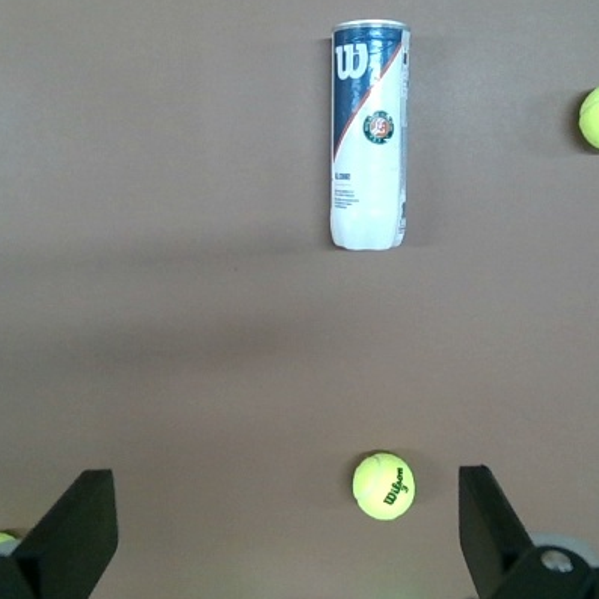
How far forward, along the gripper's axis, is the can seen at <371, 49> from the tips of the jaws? 15.3 inches forward.
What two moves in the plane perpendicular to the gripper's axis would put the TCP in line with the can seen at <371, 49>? It's 2.2 inches to the right and 8.3 inches up.
